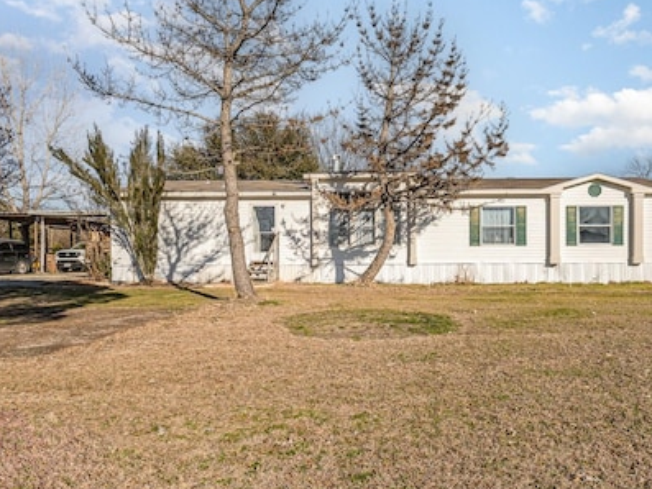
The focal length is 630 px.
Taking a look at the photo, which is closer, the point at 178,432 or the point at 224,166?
the point at 178,432

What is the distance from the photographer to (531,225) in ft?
58.8

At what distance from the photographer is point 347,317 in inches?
430

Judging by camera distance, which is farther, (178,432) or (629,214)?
(629,214)

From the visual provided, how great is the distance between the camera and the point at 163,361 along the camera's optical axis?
280 inches

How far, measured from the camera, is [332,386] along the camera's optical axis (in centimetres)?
568

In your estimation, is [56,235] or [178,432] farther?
[56,235]

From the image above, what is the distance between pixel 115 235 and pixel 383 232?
7867mm

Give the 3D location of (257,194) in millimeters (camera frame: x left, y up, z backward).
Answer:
(1960, 1457, -18691)

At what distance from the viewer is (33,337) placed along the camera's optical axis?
9.35 meters

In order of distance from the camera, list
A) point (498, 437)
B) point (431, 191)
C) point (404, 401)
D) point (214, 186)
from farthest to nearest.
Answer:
point (214, 186), point (431, 191), point (404, 401), point (498, 437)

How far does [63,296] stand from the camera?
1576 centimetres

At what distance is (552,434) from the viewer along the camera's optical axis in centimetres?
406

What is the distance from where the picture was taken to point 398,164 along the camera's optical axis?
1709 cm

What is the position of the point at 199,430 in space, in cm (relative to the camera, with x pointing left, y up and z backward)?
(87, -130, -447)

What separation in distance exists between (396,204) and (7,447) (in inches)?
576

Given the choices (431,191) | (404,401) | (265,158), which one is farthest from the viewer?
(431,191)

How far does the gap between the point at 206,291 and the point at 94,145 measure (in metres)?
5.03

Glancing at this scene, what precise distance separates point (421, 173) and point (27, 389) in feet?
41.1

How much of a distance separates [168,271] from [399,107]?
847 cm

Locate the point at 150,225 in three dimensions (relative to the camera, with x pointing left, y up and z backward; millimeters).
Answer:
(4860, 522, -18346)

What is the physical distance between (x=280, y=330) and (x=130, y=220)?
10.4 meters

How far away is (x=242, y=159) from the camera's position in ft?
47.3
